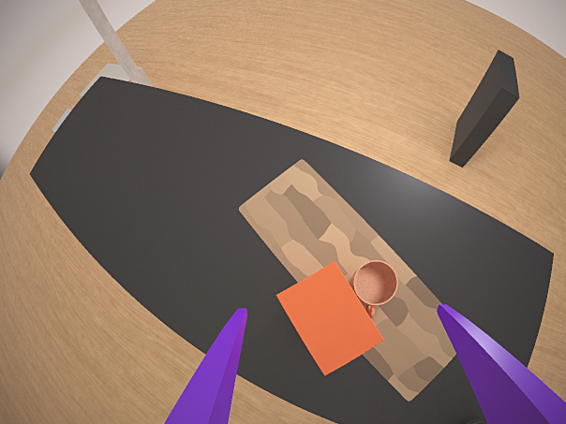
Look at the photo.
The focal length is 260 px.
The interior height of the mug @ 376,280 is 3 inches.
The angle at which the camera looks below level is 68 degrees.
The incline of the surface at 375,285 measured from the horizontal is 0 degrees.
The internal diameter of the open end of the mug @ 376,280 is 3 inches.
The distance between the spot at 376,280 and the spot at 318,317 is 10 inches.
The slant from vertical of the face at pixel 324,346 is 90 degrees.
